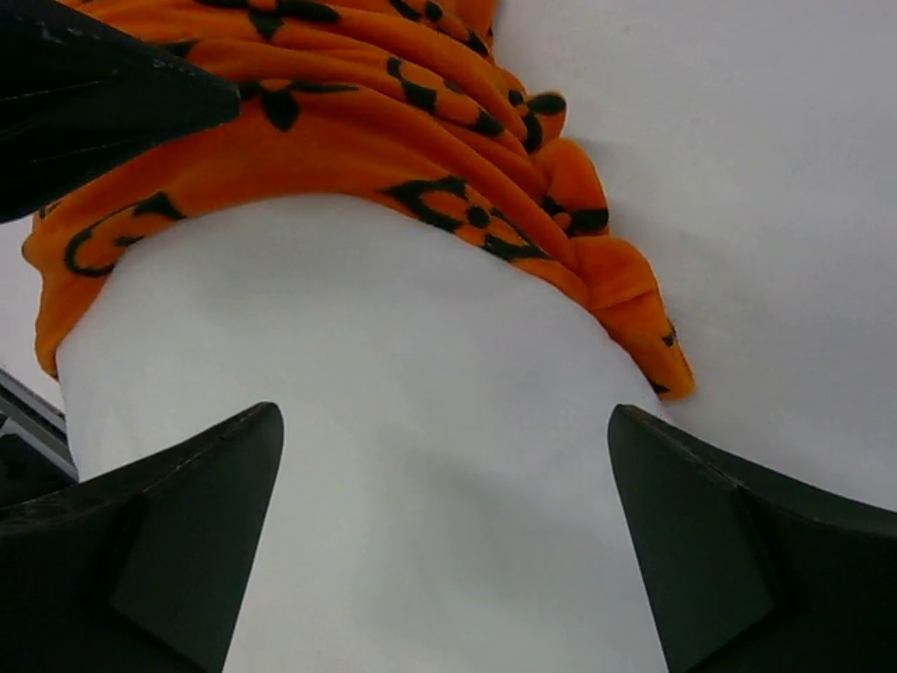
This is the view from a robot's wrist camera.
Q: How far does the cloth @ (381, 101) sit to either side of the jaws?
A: 24 millimetres to the left
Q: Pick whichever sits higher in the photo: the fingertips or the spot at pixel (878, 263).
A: the spot at pixel (878, 263)
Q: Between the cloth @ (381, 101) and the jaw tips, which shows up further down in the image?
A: the jaw tips
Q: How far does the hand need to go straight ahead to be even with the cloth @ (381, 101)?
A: ~146 millimetres
